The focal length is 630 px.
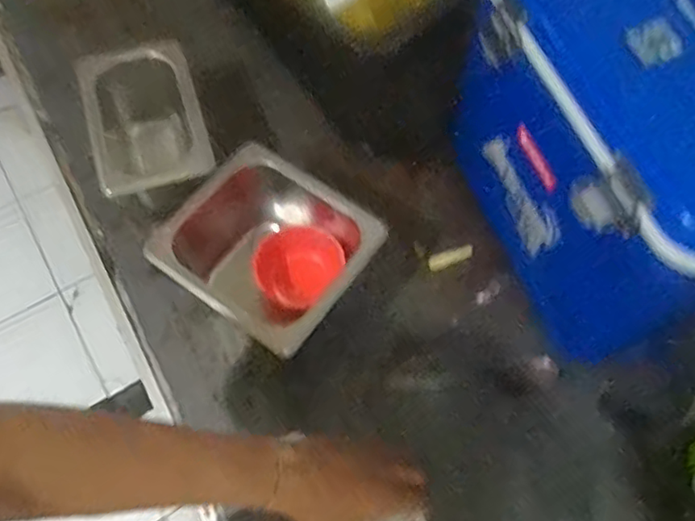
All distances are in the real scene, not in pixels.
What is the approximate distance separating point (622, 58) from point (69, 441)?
1.491 ft

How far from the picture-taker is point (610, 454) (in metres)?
0.602

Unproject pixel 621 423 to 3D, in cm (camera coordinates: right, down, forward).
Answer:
(26.3, 15.6, 60.9)

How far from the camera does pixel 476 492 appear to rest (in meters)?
0.595

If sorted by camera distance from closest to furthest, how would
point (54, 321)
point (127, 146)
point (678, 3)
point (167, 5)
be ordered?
point (678, 3) → point (127, 146) → point (167, 5) → point (54, 321)

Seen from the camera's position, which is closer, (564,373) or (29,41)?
(564,373)

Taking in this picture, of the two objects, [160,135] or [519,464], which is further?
[160,135]

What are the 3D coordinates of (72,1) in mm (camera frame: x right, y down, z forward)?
(-401, -378, 925)

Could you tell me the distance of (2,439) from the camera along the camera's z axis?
33.8 cm

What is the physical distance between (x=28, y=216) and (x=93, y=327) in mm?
457

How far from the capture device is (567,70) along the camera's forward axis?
0.491 metres

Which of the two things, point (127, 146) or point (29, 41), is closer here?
point (127, 146)

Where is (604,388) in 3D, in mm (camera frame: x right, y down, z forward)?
(250, 124, 617)

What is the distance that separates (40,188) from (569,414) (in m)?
1.653

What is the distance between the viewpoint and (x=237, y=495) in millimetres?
451

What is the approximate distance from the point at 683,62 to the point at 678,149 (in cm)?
6.2

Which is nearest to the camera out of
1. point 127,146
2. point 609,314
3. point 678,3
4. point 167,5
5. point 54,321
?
point 678,3

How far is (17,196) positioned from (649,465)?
1.758m

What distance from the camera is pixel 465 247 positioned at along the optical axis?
694mm

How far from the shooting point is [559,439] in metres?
0.608

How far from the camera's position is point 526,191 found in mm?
602

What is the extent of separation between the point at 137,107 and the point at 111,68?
5.9 centimetres

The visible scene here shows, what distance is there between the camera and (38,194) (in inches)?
70.99
